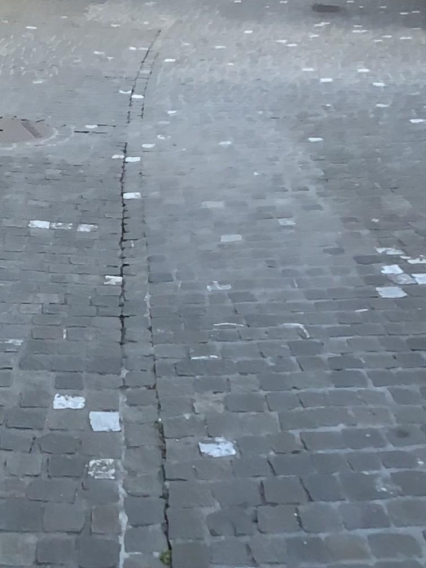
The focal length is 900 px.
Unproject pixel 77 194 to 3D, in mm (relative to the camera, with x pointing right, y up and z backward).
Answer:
(-680, 447, -4477)

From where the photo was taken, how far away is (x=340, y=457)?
2375mm

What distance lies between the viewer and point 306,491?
224 centimetres

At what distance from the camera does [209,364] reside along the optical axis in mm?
2858

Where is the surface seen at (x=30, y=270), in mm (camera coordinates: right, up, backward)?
(-711, 50, -3493)

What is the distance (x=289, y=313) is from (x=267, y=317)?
0.08 meters

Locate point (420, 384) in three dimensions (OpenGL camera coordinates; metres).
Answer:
(0.61, -0.29, -2.74)

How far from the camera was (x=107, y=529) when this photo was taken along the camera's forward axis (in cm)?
208

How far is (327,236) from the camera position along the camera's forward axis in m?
3.99

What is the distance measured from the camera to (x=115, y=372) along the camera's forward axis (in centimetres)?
277

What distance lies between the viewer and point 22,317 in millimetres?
3091

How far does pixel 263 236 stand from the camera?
398 centimetres

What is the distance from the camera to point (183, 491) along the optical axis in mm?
2223
